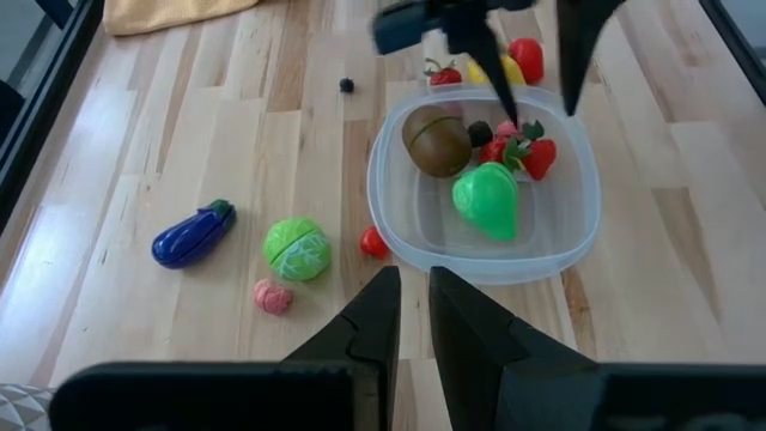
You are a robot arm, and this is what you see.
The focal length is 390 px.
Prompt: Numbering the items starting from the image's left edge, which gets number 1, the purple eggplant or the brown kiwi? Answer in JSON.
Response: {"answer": "the purple eggplant"}

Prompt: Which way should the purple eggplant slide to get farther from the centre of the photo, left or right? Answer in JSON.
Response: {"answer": "left"}

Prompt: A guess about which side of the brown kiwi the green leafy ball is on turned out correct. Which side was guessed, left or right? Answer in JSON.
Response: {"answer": "left"}

